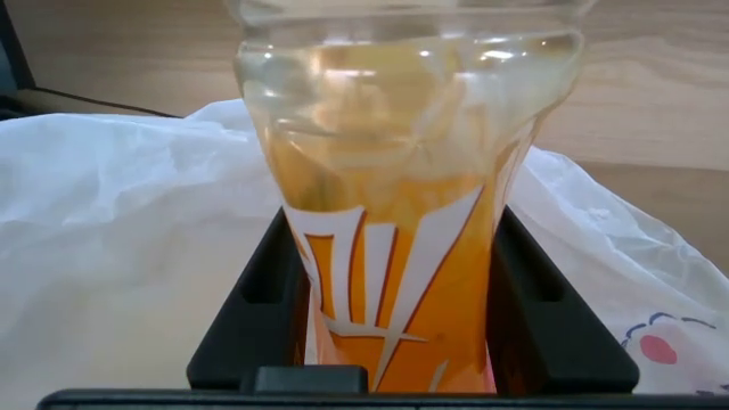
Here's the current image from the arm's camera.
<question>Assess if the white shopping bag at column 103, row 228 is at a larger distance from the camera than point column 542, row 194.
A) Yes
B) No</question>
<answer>B)</answer>
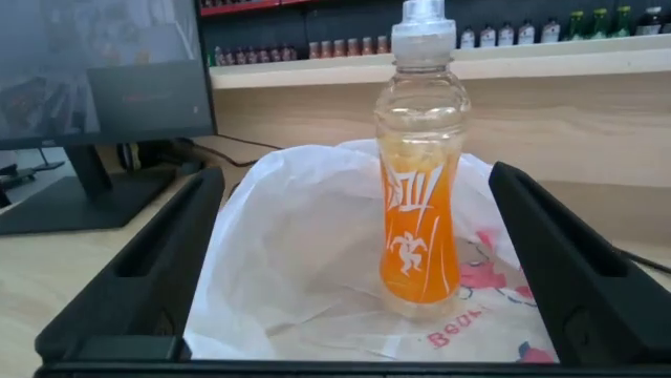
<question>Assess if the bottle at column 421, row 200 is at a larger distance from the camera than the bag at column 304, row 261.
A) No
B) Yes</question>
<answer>A)</answer>
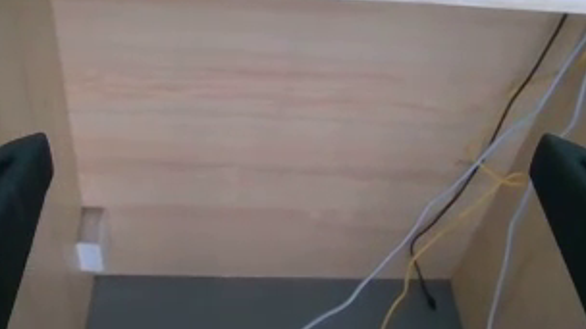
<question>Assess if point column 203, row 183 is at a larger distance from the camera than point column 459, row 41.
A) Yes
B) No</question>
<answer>A)</answer>
